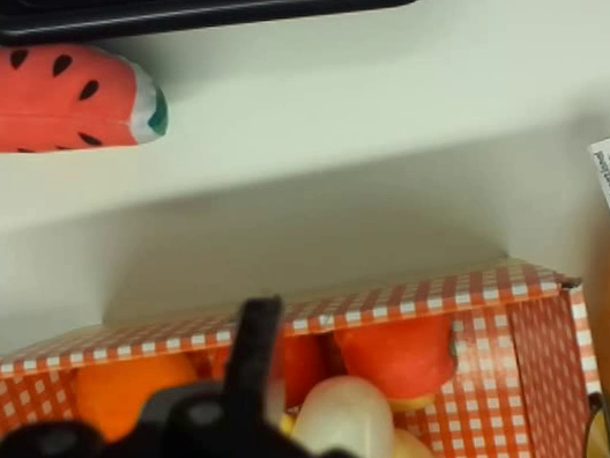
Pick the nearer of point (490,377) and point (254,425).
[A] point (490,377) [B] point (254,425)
B
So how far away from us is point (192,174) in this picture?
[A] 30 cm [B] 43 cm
B
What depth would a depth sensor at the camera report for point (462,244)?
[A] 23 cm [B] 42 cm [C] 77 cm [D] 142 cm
B
